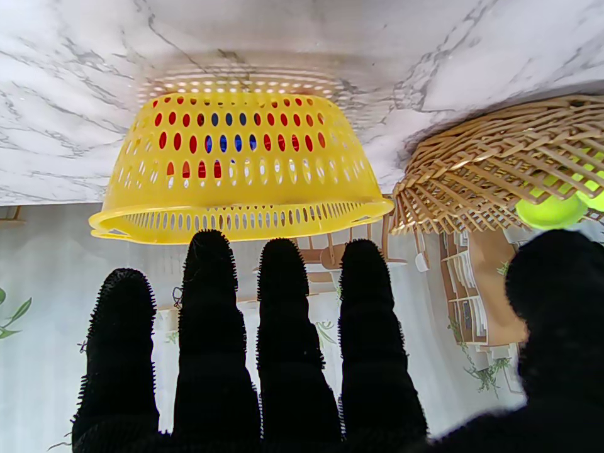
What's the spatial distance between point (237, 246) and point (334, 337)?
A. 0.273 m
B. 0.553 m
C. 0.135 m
A
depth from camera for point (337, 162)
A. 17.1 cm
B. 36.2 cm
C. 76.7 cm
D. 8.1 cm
A
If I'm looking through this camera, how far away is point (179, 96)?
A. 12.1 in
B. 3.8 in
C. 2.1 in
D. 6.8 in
D
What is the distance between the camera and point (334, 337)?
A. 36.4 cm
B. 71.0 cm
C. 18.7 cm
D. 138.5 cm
B
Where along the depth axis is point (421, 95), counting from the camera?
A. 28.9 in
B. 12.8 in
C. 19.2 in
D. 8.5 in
D
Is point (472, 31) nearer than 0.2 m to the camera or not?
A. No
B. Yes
B
